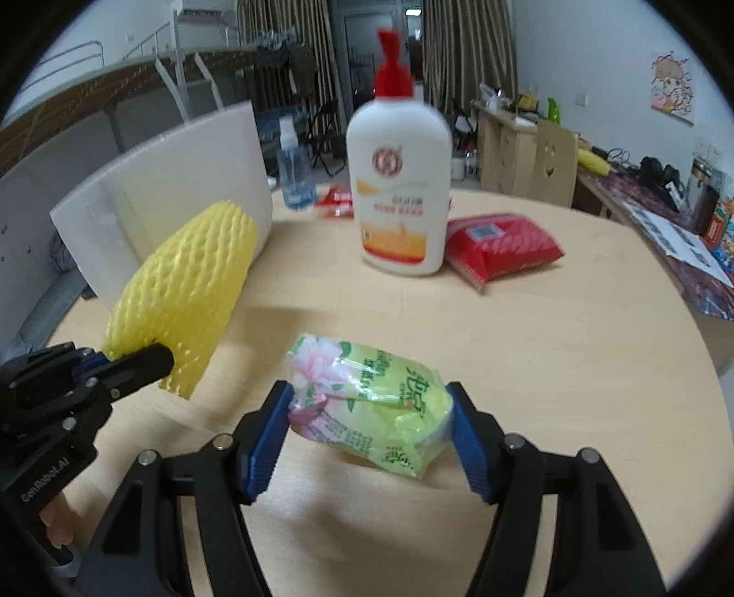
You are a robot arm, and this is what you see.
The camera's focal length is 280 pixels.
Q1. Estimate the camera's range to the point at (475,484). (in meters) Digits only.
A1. 0.066

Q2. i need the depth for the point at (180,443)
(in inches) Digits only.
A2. 5.8

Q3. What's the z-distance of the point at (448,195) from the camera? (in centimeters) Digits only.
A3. 19.0

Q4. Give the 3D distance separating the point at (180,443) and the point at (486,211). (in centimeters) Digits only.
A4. 40.8

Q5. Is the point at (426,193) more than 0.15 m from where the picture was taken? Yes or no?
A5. Yes

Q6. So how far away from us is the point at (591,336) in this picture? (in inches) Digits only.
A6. 7.3

